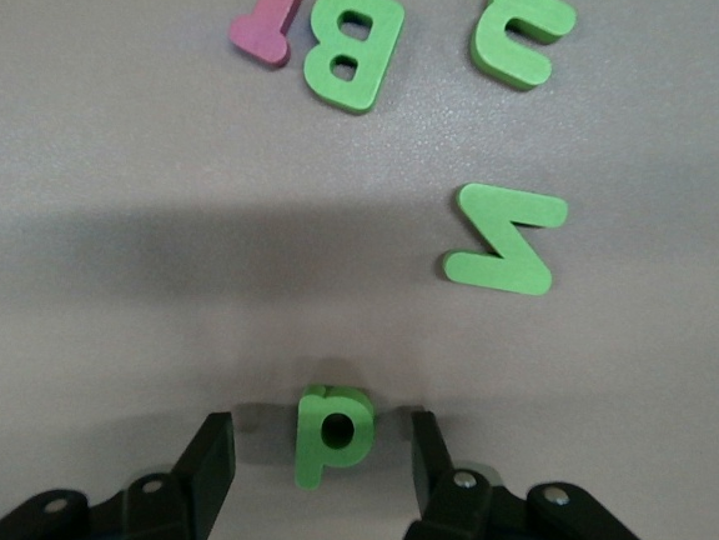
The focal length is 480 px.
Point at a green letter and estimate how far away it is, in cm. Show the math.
Location: (343, 4)
Edge pixels: (314, 36), (389, 61)
Apparent size = √((389 - 314)² + (61 - 36)²) = 79 px
Actual size ≈ 2.2 cm
Distance = focal length × actual size / apparent size = 480 × 2.2 / 79 = 13.4 cm
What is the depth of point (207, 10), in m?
0.139
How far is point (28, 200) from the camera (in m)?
0.147
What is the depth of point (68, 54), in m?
0.141
